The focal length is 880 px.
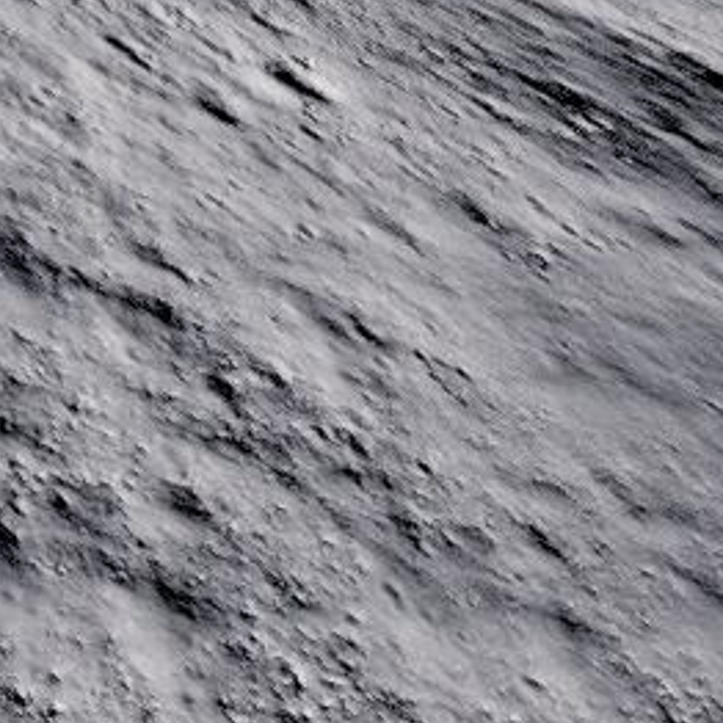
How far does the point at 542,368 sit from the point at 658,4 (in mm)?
29715

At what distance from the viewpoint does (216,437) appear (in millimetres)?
9190

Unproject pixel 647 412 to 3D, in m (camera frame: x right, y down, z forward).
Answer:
(4.09, 0.82, 13.44)

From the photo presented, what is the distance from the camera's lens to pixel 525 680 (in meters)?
8.40

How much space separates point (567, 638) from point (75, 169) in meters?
8.68

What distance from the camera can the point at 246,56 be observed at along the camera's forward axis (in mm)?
18243

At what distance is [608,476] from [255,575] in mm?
5640

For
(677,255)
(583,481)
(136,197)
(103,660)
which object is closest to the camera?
(103,660)

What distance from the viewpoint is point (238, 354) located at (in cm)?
1045

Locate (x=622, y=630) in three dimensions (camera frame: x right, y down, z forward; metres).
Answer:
(2.74, 2.91, 9.54)

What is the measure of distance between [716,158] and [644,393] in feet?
43.9

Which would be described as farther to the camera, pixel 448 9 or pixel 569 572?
pixel 448 9

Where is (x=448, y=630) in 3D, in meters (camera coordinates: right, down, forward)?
(0.82, 2.63, 8.47)

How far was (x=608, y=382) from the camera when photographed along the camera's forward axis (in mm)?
13717

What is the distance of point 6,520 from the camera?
7.19m

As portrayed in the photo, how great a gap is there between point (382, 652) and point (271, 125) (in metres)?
10.8

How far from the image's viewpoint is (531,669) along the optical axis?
28.0ft

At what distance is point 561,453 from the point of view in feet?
38.5

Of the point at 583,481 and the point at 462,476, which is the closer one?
the point at 462,476

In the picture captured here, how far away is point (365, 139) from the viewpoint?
57.2 feet

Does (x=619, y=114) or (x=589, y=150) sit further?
(x=619, y=114)

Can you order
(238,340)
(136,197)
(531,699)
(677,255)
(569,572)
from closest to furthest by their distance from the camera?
(531,699)
(569,572)
(238,340)
(136,197)
(677,255)

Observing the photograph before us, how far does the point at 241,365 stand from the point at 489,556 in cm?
354
